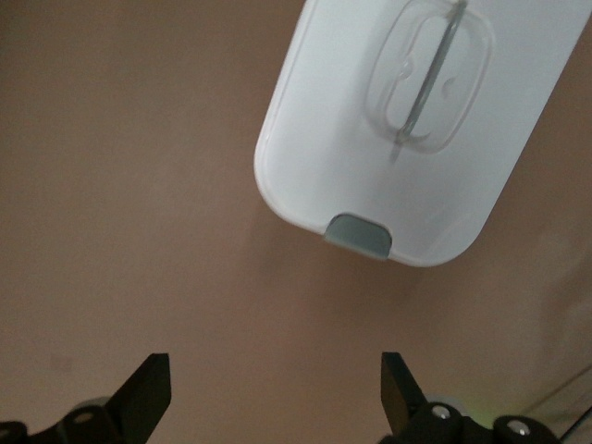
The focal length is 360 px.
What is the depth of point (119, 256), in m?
0.473
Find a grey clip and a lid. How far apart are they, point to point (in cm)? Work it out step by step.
Grey clip: pixel (358, 235), depth ≈ 34.3 cm
Lid: pixel (325, 140), depth ≈ 32.0 cm
Difference in the image plane ≈ 9.2 cm
Depth difference = 34.3 - 32.0 = 2.3 cm
Distance = √(difference in the image plane² + depth difference²) = √(9.2² + 2.3²) = 9.5 cm
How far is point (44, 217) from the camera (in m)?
0.451
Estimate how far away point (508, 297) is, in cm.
55.0
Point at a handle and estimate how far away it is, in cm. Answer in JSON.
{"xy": [426, 80], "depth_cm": 31.7}
